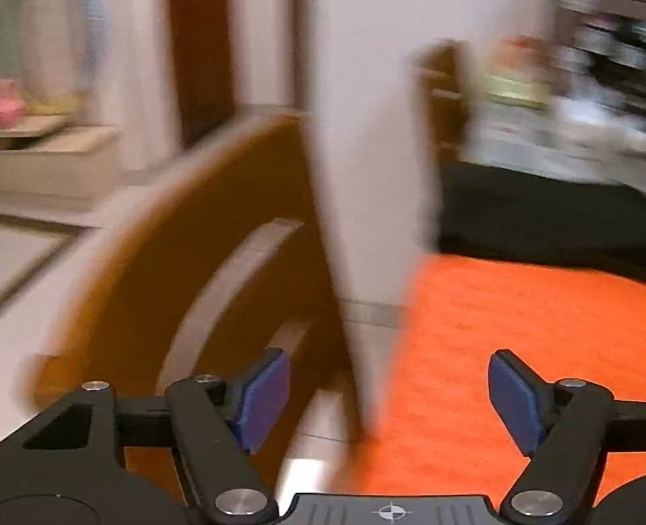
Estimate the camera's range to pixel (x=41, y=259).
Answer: Roughly 200.6cm
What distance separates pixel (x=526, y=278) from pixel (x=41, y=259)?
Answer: Roughly 213.4cm
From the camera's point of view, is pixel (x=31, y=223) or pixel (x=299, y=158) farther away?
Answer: Pixel (x=31, y=223)
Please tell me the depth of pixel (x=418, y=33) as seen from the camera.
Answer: Roughly 106.1cm
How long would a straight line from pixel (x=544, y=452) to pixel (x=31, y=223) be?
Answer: Roughly 270.9cm
